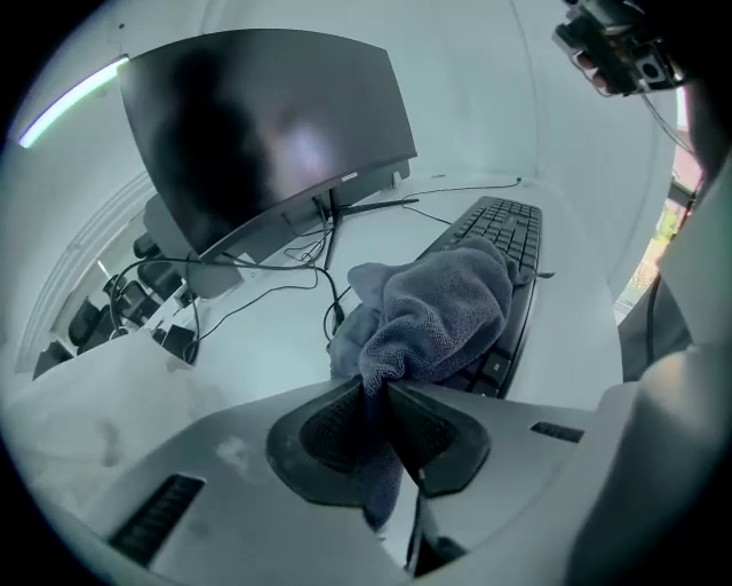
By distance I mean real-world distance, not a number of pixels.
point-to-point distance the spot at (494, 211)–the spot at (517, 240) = 11.1 cm.
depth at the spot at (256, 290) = 30.5 cm.
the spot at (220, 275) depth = 29.5 cm.
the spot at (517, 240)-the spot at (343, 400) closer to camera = The spot at (343, 400).
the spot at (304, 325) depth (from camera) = 20.8 cm.
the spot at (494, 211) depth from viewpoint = 26.3 cm.
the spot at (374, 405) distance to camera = 9.4 cm.
